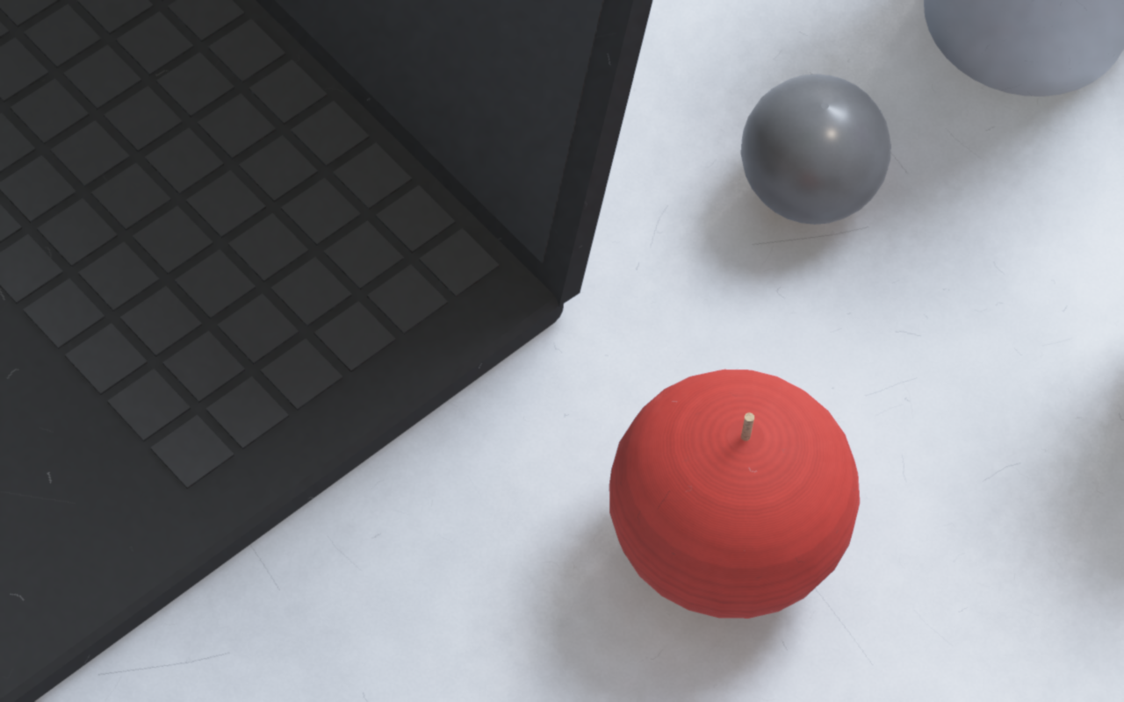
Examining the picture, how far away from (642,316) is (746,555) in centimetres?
11.4

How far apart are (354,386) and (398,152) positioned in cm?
7.9

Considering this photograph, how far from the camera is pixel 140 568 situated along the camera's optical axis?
872 millimetres

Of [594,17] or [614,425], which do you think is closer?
[594,17]

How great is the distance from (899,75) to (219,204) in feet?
0.683

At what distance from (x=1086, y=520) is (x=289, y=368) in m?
0.224

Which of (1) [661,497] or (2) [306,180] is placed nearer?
(1) [661,497]

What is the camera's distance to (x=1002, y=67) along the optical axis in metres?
0.969

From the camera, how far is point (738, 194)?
958 mm

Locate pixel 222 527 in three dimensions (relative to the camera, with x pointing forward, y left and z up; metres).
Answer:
(0.879, 0.091, -0.047)

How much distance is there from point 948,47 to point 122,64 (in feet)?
0.801

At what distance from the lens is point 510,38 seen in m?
0.871

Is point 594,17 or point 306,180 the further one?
point 306,180

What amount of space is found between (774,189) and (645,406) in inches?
3.69

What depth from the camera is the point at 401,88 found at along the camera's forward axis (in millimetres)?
929

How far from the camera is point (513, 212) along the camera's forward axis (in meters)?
0.916

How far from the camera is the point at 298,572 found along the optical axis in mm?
887

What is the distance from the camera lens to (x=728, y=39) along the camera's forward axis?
3.236ft

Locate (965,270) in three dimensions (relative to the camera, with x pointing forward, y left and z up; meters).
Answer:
(0.948, -0.116, 0.023)

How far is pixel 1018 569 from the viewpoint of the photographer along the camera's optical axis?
2.950ft

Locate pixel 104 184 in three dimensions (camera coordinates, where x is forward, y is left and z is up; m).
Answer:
(0.932, 0.129, 0.047)
